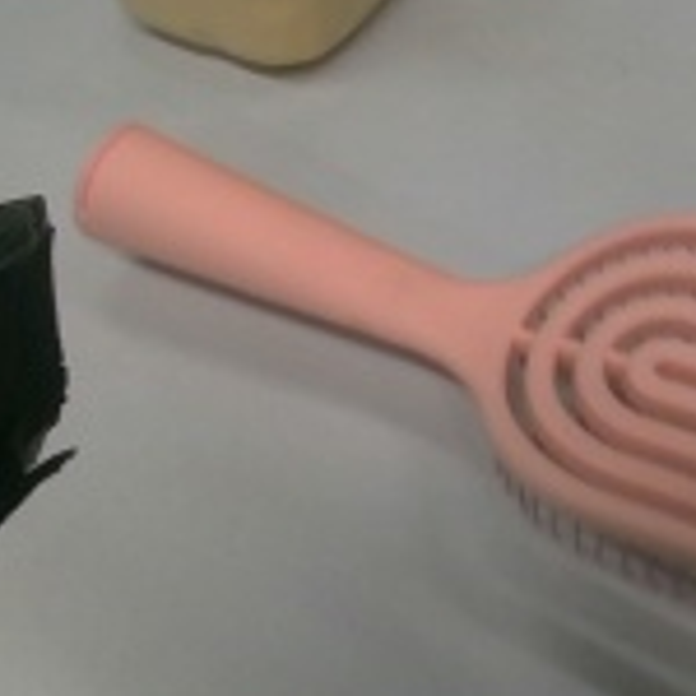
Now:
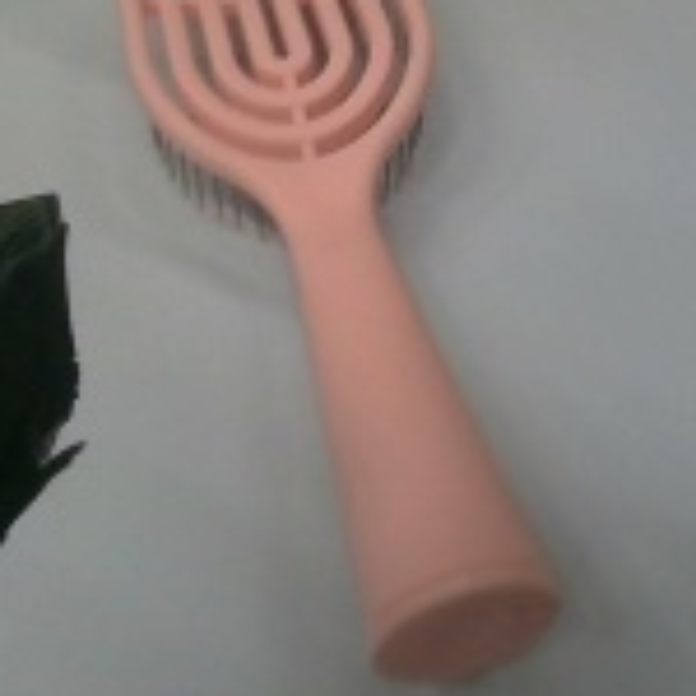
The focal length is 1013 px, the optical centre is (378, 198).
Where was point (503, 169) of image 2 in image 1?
hidden
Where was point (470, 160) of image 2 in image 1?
hidden
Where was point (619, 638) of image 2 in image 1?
out of view
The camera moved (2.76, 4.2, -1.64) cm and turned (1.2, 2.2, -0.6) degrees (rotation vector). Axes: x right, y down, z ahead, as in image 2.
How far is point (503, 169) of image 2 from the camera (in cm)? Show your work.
Same point in image 1: hidden, so can't triangulate
Depth ≈ 25.3 cm
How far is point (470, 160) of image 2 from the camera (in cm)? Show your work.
Same point in image 1: hidden, so can't triangulate
Depth ≈ 25.5 cm
